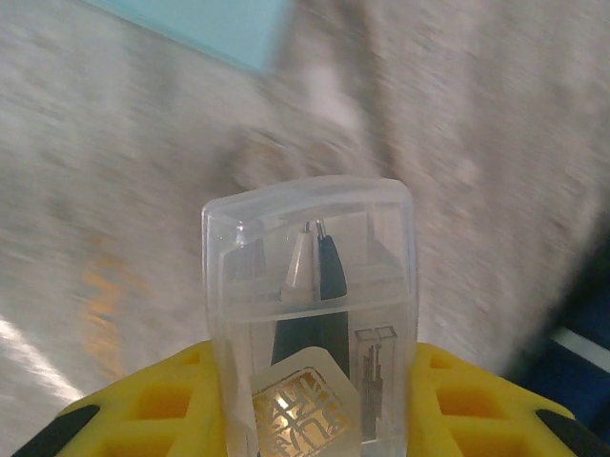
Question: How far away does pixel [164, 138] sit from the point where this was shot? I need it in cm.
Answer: Approximately 11.5 centimetres

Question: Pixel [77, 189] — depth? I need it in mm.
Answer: Approximately 110 millimetres

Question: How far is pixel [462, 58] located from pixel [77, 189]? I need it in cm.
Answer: Approximately 15.0 centimetres

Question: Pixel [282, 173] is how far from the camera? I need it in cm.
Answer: Approximately 13.5 centimetres

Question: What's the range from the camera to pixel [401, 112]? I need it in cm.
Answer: Approximately 14.8 centimetres

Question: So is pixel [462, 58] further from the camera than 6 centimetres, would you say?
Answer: Yes

